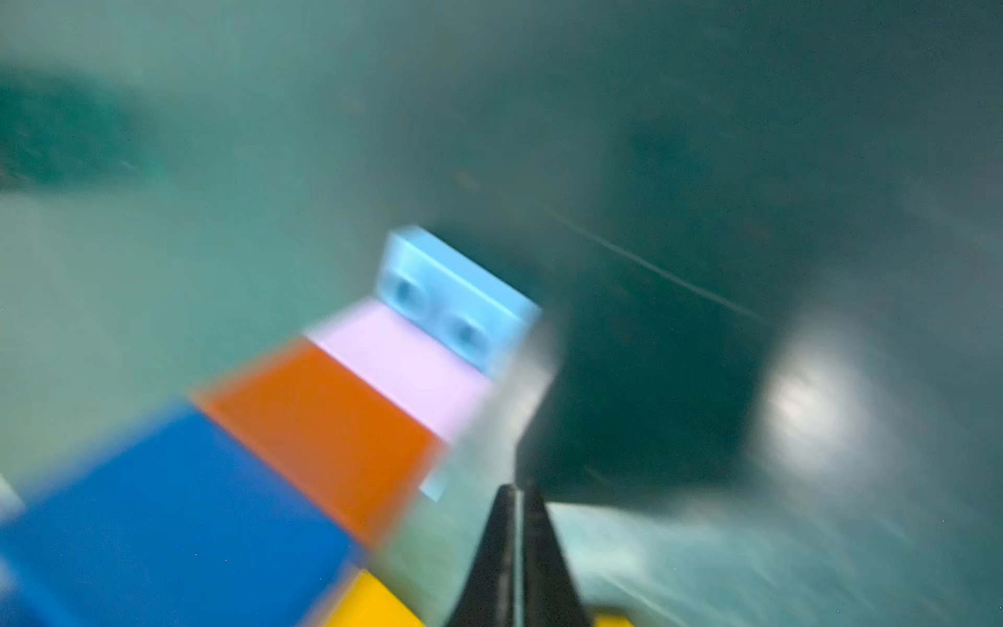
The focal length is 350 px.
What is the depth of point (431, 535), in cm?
12.3
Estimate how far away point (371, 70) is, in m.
0.075
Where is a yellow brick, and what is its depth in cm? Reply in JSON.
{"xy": [371, 606], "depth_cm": 14.1}
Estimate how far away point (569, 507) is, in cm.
9.6
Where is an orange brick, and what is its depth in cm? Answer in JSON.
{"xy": [350, 449], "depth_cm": 5.5}
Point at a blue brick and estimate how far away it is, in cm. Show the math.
Position in the image: (451, 297)
Edge pixels: (426, 332), (473, 261)
Apparent size = sqrt((473 - 426)**2 + (332 - 261)**2) = 85 px
Physical size ~ 1.8 cm
Depth = focal length * physical size / apparent size = 350 * 1.8 / 85 = 7.4 cm
